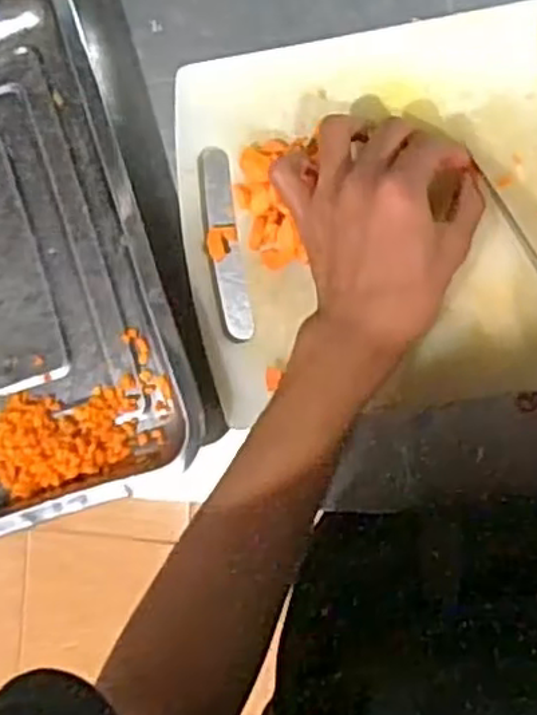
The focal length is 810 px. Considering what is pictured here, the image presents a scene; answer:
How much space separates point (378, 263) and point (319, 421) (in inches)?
3.59

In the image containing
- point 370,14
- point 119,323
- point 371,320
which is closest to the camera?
point 371,320

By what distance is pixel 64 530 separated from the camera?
1498 mm

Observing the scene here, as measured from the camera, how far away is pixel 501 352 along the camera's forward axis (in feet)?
1.620

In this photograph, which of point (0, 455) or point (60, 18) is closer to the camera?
point (60, 18)

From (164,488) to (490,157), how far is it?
28.8cm

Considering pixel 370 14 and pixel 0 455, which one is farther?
pixel 0 455

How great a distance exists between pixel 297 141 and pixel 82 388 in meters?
0.221

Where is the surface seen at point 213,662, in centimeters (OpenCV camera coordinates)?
(-2.5, 14.5, 41.7)

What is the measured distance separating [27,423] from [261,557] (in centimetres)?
21.1

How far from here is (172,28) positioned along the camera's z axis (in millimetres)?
522

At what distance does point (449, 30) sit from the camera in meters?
0.481

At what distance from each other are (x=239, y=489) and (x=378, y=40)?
0.289 meters

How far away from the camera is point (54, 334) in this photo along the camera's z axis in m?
0.563

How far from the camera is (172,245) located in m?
0.541

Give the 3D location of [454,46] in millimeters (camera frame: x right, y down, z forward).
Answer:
(117, -196, 479)

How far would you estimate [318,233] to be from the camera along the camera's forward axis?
1.528 ft

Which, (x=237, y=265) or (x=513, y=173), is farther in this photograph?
(x=237, y=265)

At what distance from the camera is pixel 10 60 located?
0.541 metres

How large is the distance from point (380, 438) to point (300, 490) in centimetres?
10.5

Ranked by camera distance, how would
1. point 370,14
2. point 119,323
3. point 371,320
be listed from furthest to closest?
point 119,323 → point 370,14 → point 371,320

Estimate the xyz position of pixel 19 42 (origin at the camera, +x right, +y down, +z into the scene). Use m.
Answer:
(-0.168, -0.212, 0.535)

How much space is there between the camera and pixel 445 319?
503 mm
